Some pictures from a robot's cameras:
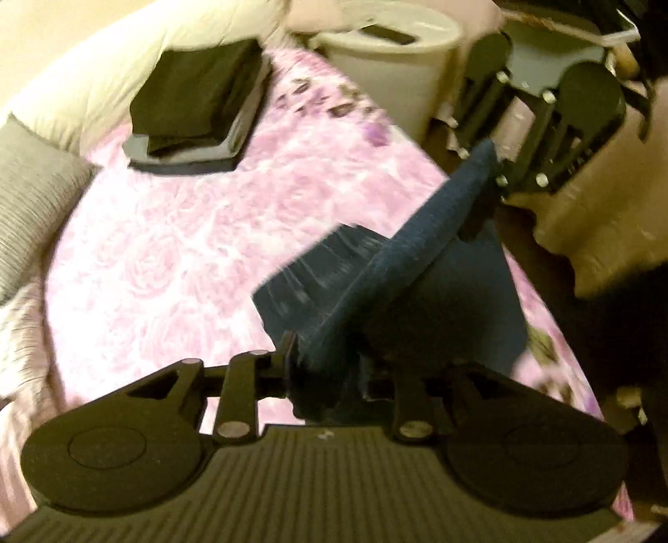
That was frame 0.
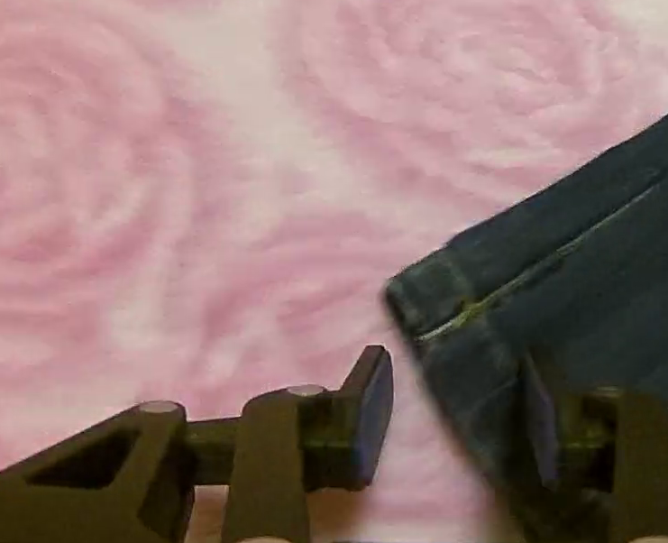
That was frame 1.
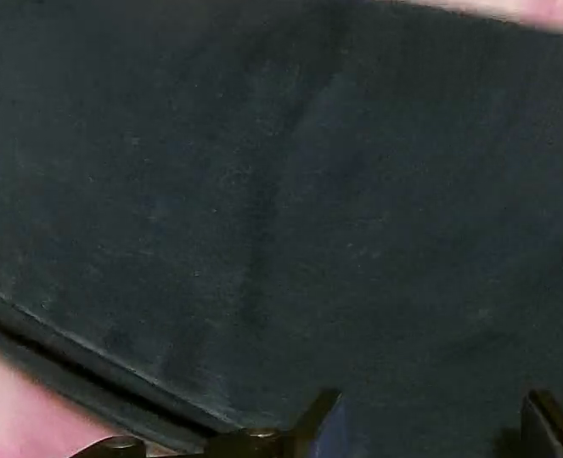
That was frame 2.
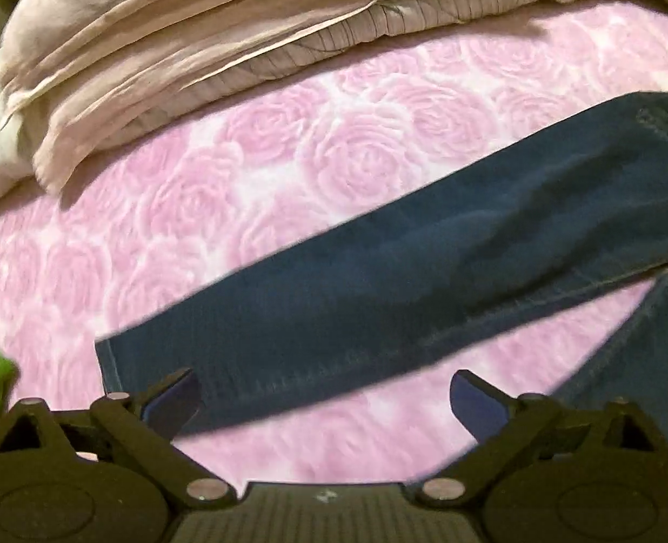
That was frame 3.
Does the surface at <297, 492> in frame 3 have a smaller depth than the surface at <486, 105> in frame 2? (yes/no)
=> yes
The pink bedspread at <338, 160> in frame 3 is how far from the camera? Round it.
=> roughly 42 cm
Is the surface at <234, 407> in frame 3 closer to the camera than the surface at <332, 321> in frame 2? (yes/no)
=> no
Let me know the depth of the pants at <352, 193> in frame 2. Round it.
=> roughly 19 cm
